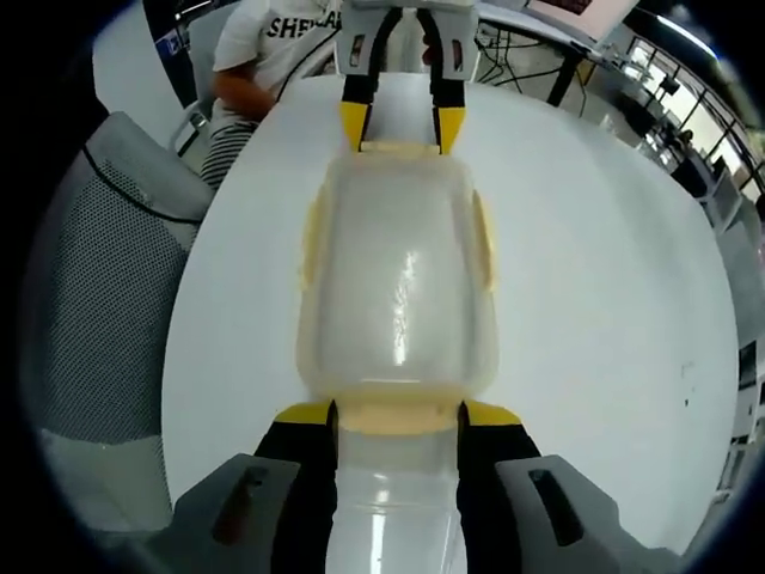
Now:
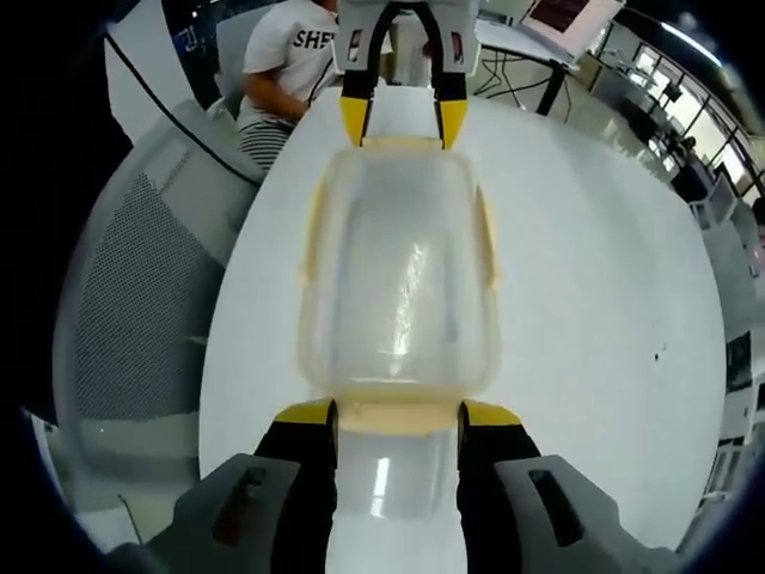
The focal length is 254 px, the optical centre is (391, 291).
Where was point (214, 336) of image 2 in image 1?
[165, 412]
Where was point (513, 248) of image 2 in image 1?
[542, 291]
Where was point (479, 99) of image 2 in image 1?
[484, 87]
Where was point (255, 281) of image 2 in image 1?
[196, 348]
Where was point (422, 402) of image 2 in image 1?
moved
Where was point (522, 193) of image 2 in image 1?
[549, 206]
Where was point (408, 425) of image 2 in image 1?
moved
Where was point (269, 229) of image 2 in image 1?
[210, 273]
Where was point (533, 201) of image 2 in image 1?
[563, 218]
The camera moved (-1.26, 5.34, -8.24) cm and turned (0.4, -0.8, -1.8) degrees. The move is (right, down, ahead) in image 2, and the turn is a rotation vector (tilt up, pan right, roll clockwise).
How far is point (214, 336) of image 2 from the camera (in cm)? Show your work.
In image 1: (165, 412)
Lens distortion: too large to triangulate
Depth ≈ 22.1 cm
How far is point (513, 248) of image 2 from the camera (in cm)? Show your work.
In image 1: (542, 291)
Lens distortion: too large to triangulate
Depth ≈ 25.7 cm
